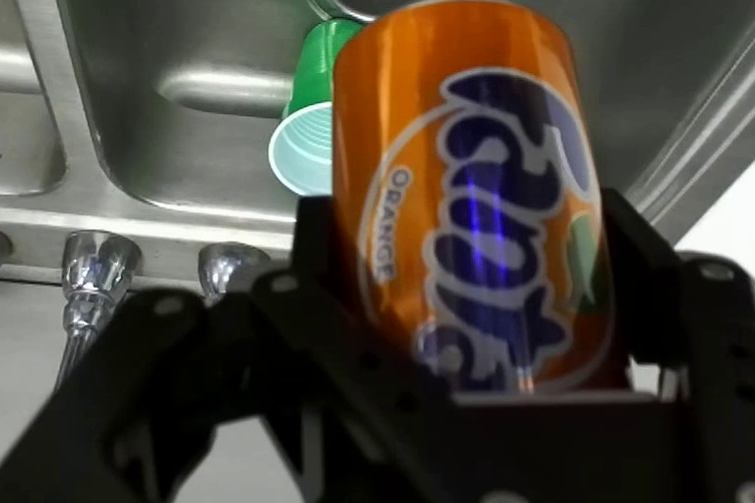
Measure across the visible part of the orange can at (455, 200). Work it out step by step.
Actual span: about 5.1 cm
Endpoints: (335, 216), (598, 183)
Apparent span = sqrt((598 - 335)^2 + (216 - 183)^2) = 265 px
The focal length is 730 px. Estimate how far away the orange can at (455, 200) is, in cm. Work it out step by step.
Depth = focal length * actual span / apparent span = 730 * 5.1 / 265 = 14.0 cm
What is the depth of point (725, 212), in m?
0.50
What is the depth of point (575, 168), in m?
0.14
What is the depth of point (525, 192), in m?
0.13
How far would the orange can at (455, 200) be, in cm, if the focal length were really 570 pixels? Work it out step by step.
Depth = focal length * actual span / apparent span = 570 * 5.1 / 265 = 11.0 cm
